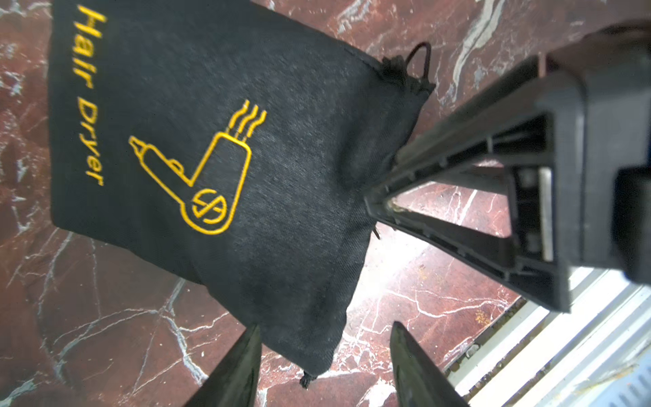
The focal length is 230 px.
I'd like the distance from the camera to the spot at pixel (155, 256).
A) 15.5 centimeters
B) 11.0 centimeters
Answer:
A
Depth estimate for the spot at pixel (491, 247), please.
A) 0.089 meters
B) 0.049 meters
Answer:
A
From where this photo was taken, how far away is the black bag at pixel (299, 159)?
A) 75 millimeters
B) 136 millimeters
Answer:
B
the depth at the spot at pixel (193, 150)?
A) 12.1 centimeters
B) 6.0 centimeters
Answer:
A
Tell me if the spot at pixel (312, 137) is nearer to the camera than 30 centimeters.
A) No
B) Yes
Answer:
B
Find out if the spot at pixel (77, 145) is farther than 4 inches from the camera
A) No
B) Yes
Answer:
B
